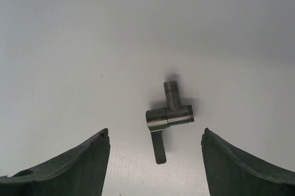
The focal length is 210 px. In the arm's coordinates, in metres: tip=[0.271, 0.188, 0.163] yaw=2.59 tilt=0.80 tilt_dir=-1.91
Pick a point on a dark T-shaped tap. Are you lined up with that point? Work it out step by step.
Dark T-shaped tap: pixel (169, 114)
Where the gripper would land if it went straight down: (177, 110)
Gap right in the picture ≈ -0.009 m
Gap up in the picture ≈ -0.006 m
Picture right, in the arm's axes = (cos(yaw), sin(yaw)) = (cos(2.59), sin(2.59)) = (-0.852, 0.524)
Picture up, in the arm's axes = (-sin(yaw), cos(yaw)) = (-0.524, -0.852)
Move = gap right × picture right + gap up × picture up = -0.009 × (-0.852, 0.524) + (-0.006) × (-0.524, -0.852) = (0.011, 0.000) m
Target = tip + move = (0.271, 0.188) + (0.011, 0.000) = (0.282, 0.188) m
Length of the move = √(0.011² + 0.000²) = 0.011 m
Lined up (within 0.02 m)? 0.011 < 0.02, so yes
